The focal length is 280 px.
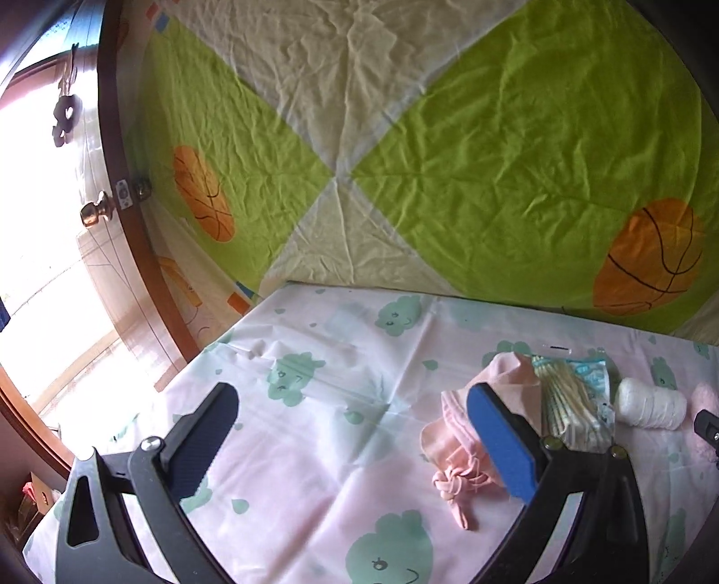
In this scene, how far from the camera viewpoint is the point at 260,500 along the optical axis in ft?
0.439

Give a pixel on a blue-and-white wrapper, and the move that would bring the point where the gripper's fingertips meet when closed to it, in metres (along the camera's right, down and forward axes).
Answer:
(571, 404), offset (0.141, 0.028, -0.005)

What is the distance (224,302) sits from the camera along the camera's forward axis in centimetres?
50.8

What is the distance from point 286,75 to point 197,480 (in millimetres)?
299

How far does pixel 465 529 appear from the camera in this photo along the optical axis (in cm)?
10.2

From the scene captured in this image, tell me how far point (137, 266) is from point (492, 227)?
0.559 meters

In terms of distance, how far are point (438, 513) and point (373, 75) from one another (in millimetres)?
304

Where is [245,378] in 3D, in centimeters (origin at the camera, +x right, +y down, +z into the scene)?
(-9.6, 6.5, 23.0)

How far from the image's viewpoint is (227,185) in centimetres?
30.4

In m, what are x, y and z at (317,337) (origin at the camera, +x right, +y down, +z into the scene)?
(-0.033, 0.030, 0.269)

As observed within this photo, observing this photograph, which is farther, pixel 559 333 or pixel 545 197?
pixel 559 333

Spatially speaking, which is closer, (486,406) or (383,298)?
(486,406)

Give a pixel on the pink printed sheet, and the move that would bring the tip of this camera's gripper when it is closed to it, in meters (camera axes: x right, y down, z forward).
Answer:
(314,431), offset (-0.026, 0.052, 0.046)

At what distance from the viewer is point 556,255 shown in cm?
18.2

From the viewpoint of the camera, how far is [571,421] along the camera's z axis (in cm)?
11.4

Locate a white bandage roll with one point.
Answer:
[651,404]

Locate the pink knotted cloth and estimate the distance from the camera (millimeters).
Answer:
(454, 467), 127 millimeters

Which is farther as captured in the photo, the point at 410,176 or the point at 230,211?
the point at 230,211

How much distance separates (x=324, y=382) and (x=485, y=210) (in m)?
0.192

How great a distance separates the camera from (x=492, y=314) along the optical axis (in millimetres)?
253

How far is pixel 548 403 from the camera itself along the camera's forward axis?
14.3 cm
